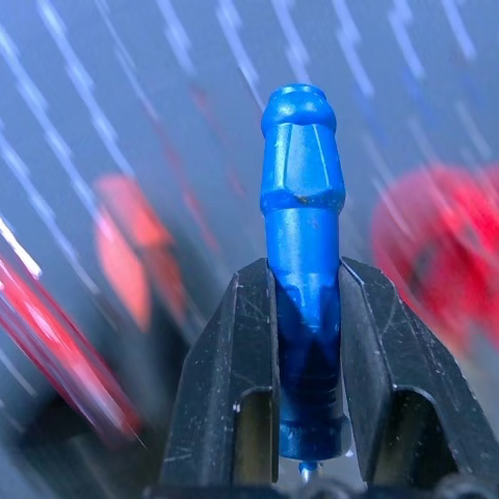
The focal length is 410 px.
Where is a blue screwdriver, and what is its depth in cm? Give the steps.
Position in the image: (299, 300)
Opposite edges: (300, 84), (306, 460)
Span in the image = sqrt((306 - 300)**2 + (460 - 84)**2) = 376 px
Physical span ~ 8.9 cm
Distance = focal length * physical span / span in the image = 410 * 8.9 / 376 = 9.7 cm
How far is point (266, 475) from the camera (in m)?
0.065
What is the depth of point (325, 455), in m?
0.091
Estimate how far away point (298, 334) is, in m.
0.089
